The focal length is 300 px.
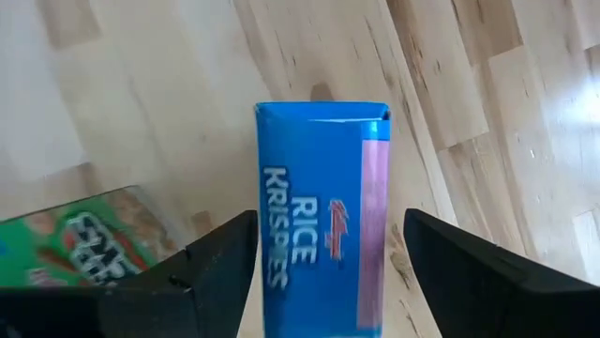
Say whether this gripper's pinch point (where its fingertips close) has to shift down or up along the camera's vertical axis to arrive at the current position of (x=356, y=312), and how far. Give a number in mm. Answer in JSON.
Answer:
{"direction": "down", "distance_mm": 25}

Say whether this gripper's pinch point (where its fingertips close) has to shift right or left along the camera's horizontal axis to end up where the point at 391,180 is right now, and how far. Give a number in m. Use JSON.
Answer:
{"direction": "right", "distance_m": 0.050}

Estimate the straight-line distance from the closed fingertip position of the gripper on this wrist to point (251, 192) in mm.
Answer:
109

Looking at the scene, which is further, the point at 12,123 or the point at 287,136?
the point at 12,123

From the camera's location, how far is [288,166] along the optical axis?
0.285 feet

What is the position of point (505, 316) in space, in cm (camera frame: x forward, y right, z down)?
(6.0, 4.0, 2.9)

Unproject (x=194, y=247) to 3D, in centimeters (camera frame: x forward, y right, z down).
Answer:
(7.5, -2.7, 1.9)

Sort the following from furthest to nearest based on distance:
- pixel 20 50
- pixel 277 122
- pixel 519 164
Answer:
pixel 519 164 > pixel 20 50 > pixel 277 122

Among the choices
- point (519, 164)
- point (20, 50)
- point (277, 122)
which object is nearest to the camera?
point (277, 122)

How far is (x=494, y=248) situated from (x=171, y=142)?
0.617 feet

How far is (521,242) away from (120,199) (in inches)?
11.05

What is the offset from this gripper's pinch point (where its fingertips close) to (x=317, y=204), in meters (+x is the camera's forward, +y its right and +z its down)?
(-0.021, -0.007, -0.009)

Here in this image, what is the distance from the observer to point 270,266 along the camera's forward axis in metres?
0.091

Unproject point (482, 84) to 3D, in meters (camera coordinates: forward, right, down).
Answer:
(0.217, 0.127, -0.061)

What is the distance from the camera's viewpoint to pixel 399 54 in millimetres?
210

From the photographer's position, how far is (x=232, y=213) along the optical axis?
207 mm

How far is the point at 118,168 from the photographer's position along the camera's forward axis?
0.649 ft

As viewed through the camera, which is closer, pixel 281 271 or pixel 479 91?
pixel 281 271

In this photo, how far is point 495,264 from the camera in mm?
65

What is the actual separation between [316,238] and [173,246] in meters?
0.145

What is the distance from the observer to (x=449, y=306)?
0.259ft

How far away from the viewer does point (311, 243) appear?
89mm

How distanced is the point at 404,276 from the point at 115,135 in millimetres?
221

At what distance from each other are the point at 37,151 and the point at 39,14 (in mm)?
85

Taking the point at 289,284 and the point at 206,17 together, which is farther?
the point at 206,17

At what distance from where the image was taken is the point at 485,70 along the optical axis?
0.711ft

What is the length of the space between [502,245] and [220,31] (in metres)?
0.254
